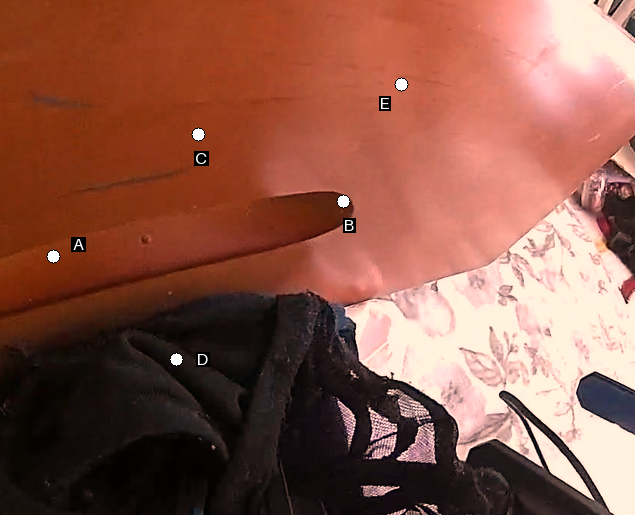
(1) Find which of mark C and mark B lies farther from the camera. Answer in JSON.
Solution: {"answer": "mark B"}
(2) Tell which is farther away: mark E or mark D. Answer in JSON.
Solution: {"answer": "mark D"}
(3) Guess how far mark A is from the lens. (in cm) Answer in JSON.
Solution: {"answer_cm": 7.7}
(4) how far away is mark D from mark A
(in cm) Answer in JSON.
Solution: {"answer_cm": 4.0}
